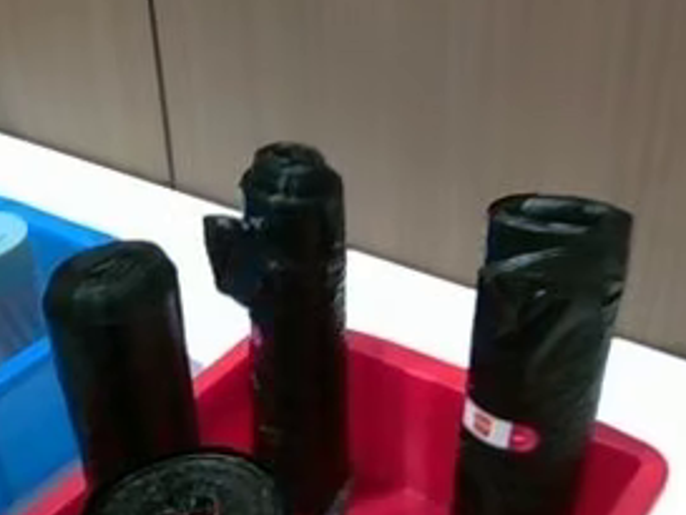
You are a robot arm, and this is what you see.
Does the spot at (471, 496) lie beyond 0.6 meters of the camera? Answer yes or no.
No
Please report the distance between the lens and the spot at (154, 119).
0.68 meters
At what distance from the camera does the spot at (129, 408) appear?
0.30 meters
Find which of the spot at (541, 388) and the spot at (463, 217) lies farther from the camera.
The spot at (463, 217)
